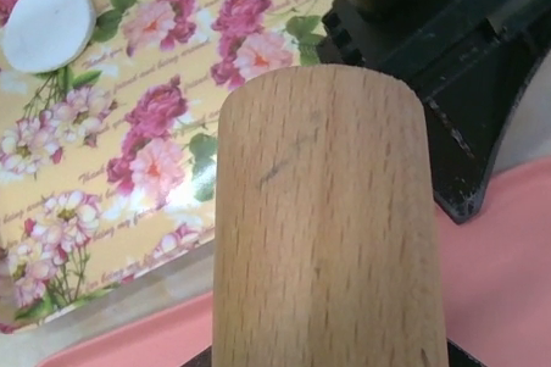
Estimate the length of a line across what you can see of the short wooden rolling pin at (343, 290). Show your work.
Real size: about 3.3 cm
Opposite edges: (215, 290), (439, 290)
Size in the image = 439 - 215 = 224 px
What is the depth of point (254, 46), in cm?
28.6
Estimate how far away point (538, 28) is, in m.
0.180
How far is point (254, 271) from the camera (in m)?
0.072
